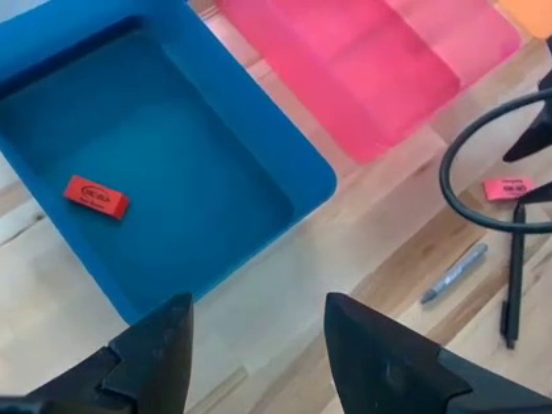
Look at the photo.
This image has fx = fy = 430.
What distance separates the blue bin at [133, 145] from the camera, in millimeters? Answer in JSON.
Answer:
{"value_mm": 373}
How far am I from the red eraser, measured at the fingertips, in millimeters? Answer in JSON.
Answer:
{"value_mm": 269}
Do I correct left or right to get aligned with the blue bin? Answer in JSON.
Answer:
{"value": "left"}
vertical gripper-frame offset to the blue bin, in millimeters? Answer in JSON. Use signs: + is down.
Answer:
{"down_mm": -6}
